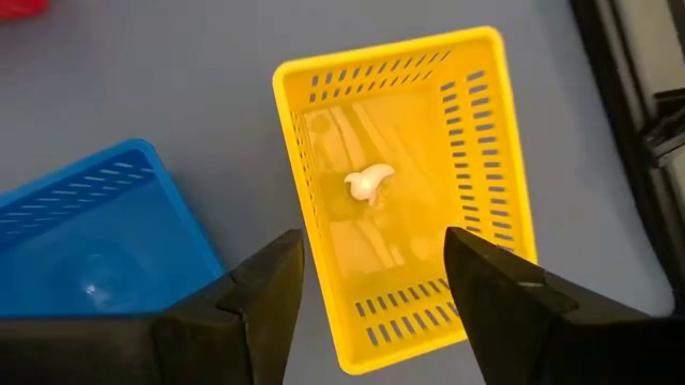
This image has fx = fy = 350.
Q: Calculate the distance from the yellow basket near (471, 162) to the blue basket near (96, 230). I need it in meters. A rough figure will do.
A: Approx. 0.22 meters.
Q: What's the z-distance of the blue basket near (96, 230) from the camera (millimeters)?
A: Approx. 195 millimeters.
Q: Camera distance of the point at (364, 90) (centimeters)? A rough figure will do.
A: Approx. 20 centimeters.
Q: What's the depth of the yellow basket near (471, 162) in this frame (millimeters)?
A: Approx. 206 millimeters.
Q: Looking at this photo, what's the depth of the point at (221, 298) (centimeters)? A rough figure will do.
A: Approx. 6 centimeters.
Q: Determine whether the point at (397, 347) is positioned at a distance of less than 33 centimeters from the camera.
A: Yep.
